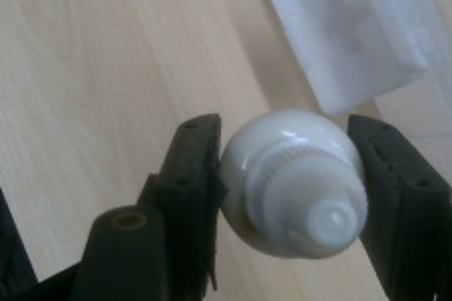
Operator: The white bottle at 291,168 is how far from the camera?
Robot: The distance from the camera to the white bottle at 291,168 is 78 millimetres.
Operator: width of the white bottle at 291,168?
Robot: The white bottle at 291,168 measures 26 millimetres across.
